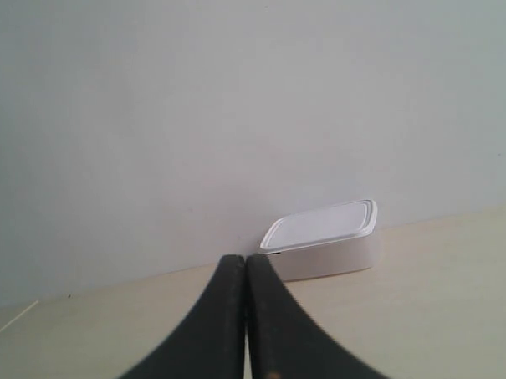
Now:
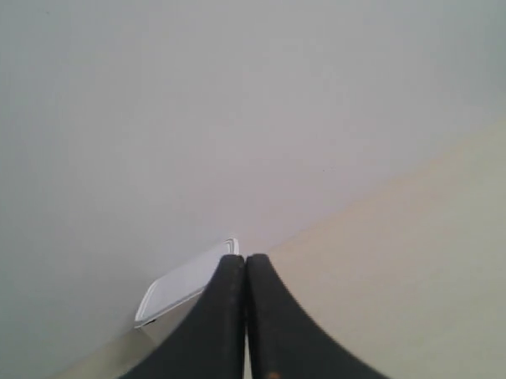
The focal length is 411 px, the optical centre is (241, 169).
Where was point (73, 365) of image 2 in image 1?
[191, 267]
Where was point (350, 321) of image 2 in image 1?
[502, 325]
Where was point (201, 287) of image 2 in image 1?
[331, 238]
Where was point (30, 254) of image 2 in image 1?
[180, 161]
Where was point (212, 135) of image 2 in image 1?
[383, 87]
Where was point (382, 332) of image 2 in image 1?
out of view
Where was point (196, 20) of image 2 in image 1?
out of view
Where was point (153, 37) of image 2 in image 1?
out of view
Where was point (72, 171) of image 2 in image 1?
[234, 93]
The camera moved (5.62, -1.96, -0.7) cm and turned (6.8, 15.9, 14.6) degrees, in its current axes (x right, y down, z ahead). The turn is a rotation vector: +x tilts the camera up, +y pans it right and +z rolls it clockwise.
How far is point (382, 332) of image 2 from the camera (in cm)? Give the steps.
In image 1: out of view, so can't triangulate
Estimated depth ≈ 43.3 cm
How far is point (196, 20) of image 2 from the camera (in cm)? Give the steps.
In image 1: out of view, so can't triangulate
Estimated depth ≈ 63.9 cm
